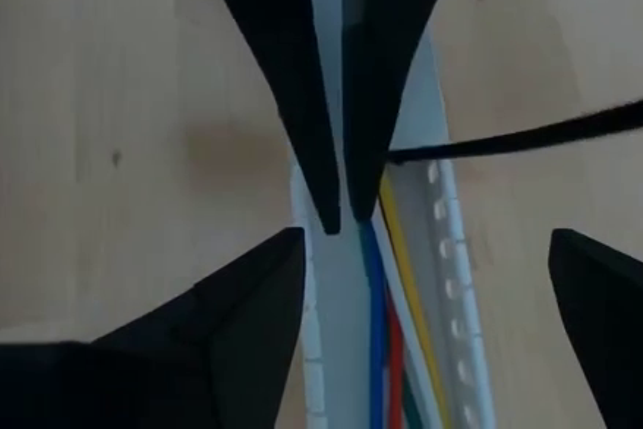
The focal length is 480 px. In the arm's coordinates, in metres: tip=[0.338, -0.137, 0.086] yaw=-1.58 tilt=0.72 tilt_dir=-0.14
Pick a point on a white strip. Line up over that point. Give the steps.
White strip: pixel (393, 275)
Spot straight below the gripper: (381, 287)
Offset right in the image ≈ 0.005 m
Offset up in the image ≈ 0.004 m
Image right, in the arm's axes = (cos(yaw), sin(yaw)) = (cos(-1.58), sin(-1.58)) = (-0.009, -1.000)
Image up, in the arm's axes = (-sin(yaw), cos(yaw)) = (1.000, -0.009)
Move = offset right × image right + offset up × image up = 0.005 × (-0.009, -1.000) + 0.004 × (1.000, -0.009) = (0.004, -0.005) m
New position = tip + move = (0.338, -0.137) + (0.004, -0.005) = (0.342, -0.142) m
Distance to move = √(0.004² + (-0.005)²) = 0.006 m
Lined up to begin with (within 0.02 m)? 0.006 < 0.02, so yes
